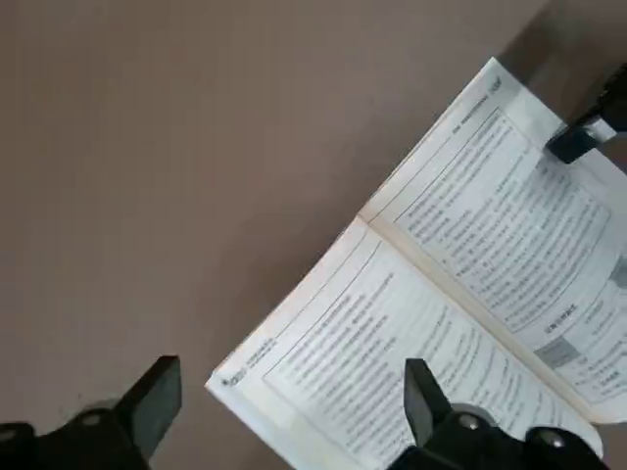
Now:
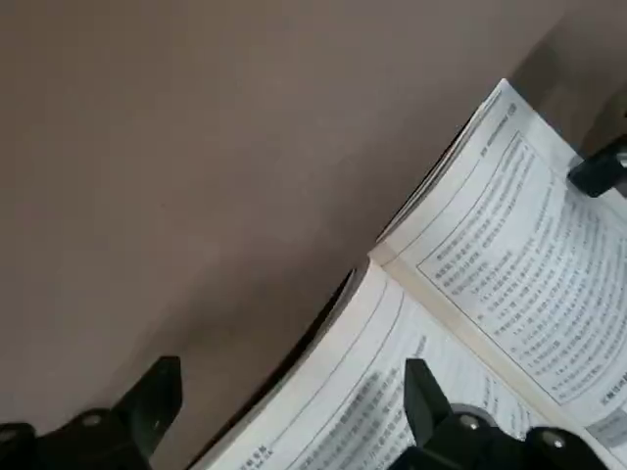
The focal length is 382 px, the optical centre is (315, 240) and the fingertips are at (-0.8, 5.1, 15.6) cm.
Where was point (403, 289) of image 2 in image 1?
[381, 238]
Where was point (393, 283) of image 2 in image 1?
[372, 234]
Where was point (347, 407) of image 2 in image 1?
[327, 317]
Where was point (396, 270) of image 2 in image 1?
[378, 225]
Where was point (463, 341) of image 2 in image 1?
[430, 278]
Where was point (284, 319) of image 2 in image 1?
[293, 261]
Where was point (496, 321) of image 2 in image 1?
[457, 265]
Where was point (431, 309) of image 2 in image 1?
[404, 254]
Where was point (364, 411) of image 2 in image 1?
[339, 321]
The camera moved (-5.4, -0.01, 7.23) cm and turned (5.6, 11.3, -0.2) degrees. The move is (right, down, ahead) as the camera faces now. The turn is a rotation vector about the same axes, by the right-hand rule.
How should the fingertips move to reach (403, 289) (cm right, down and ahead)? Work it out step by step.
In image 1: (381, 238)
Lens distortion: small
With the camera's turn undone = (381, 238) rotated by (-5.6, -11.3, 0.2) degrees = (305, 275)
Shift in x = 305 - 403 = -98 px
Pixels from centre = 305 - 315 = -10 px
Depth = (focal length × move right - pixels from centre × move ahead) / shift = (382 × (-5.4) - (-10) × 7.23) / (-98) = (-2062.8 - (-72.3)) / (-98) = -1990.5 / (-98) = 20.3 cm
Right of the camera = (x - centre x) × depth / focal length = (403 - 315) × 20.3 / 382 = 4.7 cm
Down from the camera = (y - centre y) × depth / focal length = (289 - 240) × 20.3 / 382 = 2.6 cm
From the fingertips = (right, down, depth) - fingertips = (4.7, 2.6, 20.3) - (-0.8, 5.1, 15.6) = (5.5, -2.5, 4.7) cm
Between the fingers? no
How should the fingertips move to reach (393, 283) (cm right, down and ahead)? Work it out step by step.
In image 1: (372, 234)
Lens distortion: small
With the camera's turn undone = (372, 234) rotated by (-5.6, -11.3, 0.2) degrees = (296, 271)
Shift in x = 296 - 393 = -97 px
Pixels from centre = 296 - 315 = -19 px
Depth = (focal length × move right - pixels from centre × move ahead) / shift = (382 × (-5.4) - (-19) × 7.23) / (-97) = (-2062.8 - (-137.37)) / (-97) = -1925.43 / (-97) = 19.8 cm
Right of the camera = (x - centre x) × depth / focal length = (393 - 315) × 19.8 / 382 = 4.0 cm
Down from the camera = (y - centre y) × depth / focal length = (283 - 240) × 19.8 / 382 = 2.2 cm
From the fingertips = (right, down, depth) - fingertips = (4.0, 2.2, 19.8) - (-0.8, 5.1, 15.6) = (4.8, -2.9, 4.2) cm
Between the fingers? no
